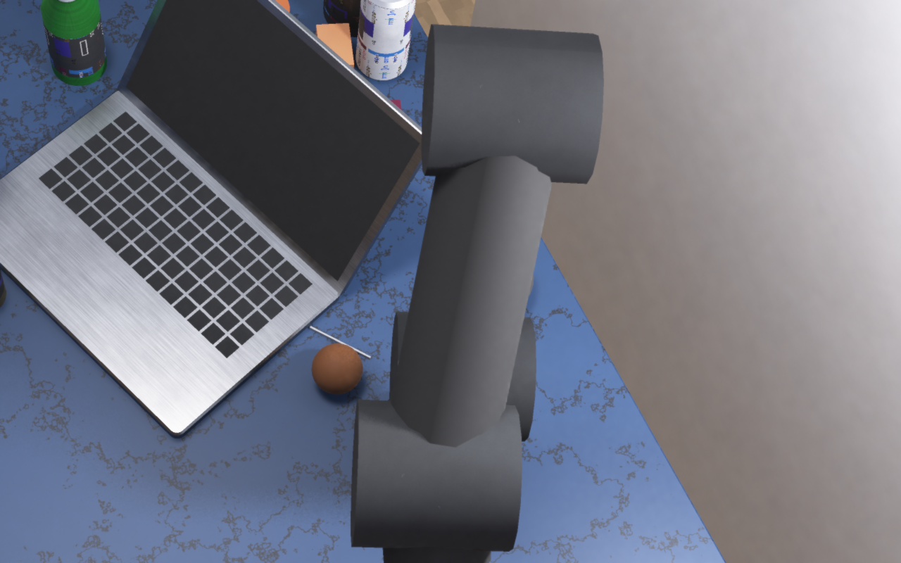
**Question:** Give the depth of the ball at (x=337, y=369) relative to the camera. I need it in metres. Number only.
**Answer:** 1.55

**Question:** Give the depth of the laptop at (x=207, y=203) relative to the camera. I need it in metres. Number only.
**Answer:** 1.64

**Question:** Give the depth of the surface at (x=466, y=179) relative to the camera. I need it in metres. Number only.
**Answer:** 1.12

